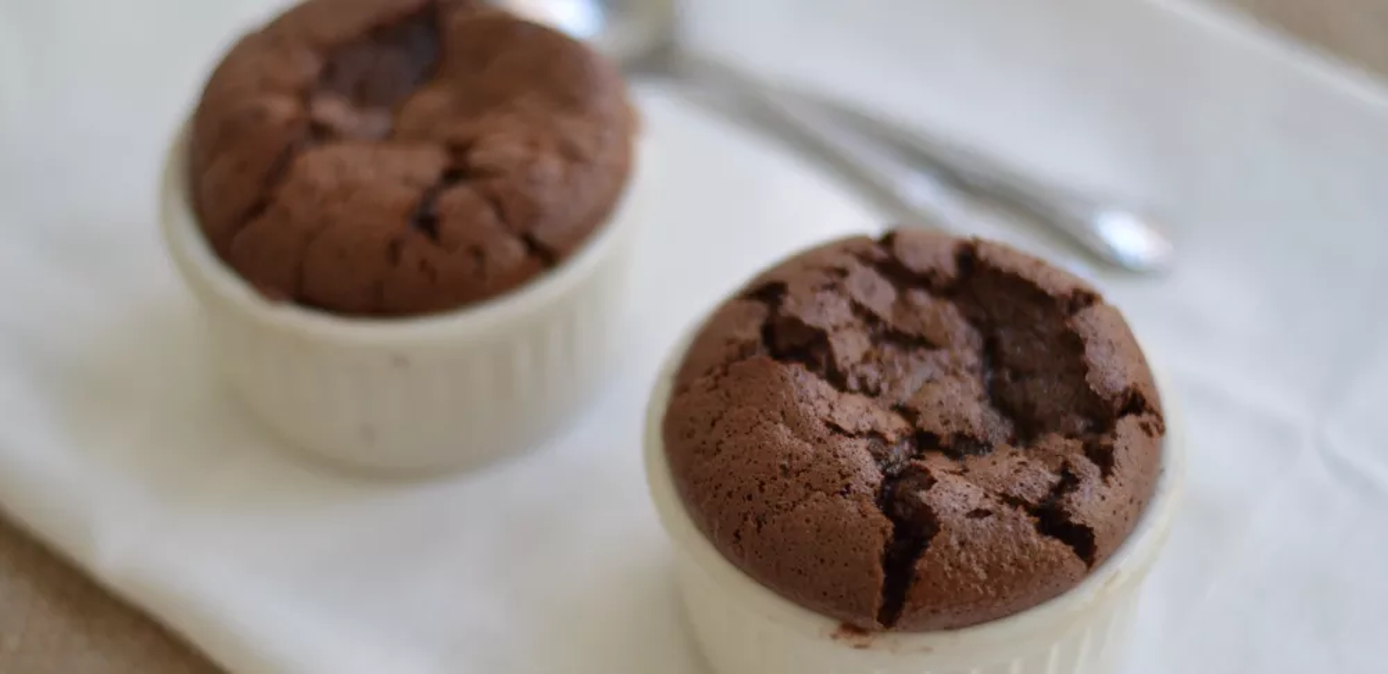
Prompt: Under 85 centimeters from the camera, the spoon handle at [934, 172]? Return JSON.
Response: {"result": true}

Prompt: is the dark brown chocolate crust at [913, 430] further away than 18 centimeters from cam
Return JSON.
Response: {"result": true}

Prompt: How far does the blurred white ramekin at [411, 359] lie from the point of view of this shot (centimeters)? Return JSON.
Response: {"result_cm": 36.6}

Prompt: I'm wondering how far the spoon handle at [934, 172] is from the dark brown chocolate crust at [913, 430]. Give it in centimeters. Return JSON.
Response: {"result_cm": 11.8}

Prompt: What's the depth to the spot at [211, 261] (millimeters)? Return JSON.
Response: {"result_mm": 371}

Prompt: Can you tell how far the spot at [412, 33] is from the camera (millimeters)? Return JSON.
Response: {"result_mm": 404}

